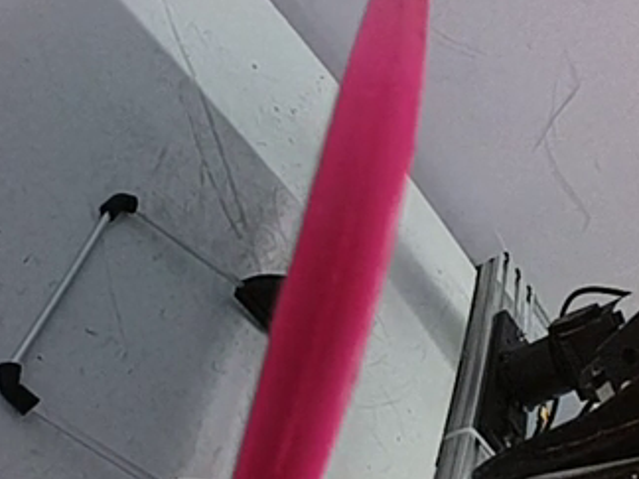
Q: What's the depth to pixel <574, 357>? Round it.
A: 23in
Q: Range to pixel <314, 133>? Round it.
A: 25in
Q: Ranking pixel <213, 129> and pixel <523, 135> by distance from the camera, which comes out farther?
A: pixel <523, 135>
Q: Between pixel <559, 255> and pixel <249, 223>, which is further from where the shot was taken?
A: pixel <559, 255>
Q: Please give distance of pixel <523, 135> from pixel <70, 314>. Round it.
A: 22in
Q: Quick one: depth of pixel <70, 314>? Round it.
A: 13in
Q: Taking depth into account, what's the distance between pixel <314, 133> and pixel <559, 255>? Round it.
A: 14in
